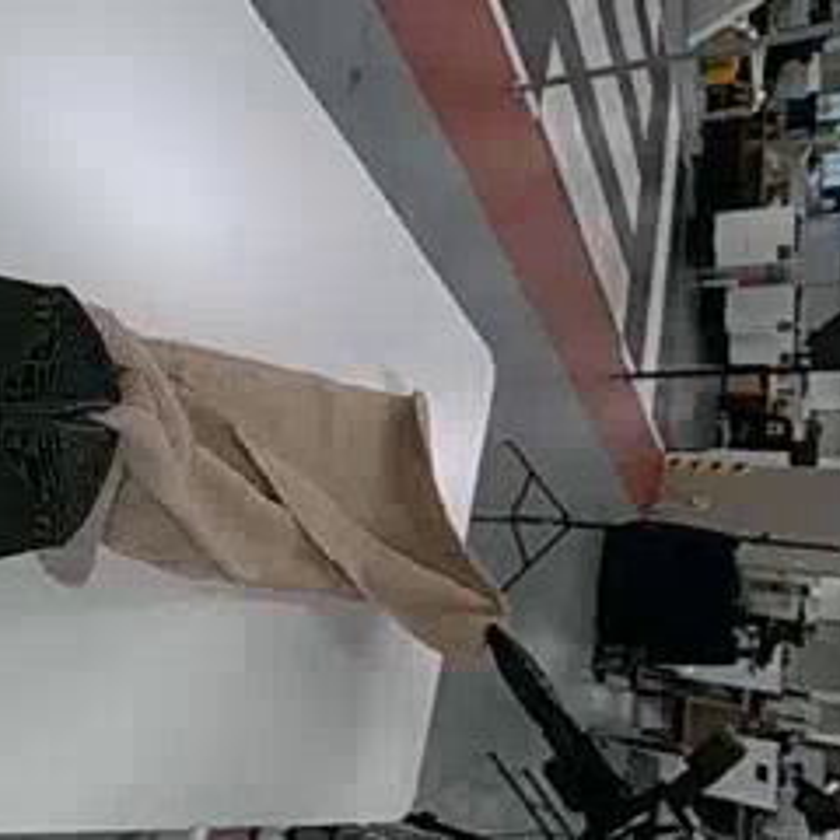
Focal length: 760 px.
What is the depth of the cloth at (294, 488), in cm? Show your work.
Physical size ≈ 18.8 cm
Endpoints: (274, 589), (317, 376)
Size in the image = √((317 - 274)² + (589 - 376)²) = 217 px
Depth = focal length × physical size / size in the image = 760 × 18.8 / 217 = 65.8 cm
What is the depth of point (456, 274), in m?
2.927
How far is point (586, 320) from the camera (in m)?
4.646
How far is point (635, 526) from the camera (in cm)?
481.1
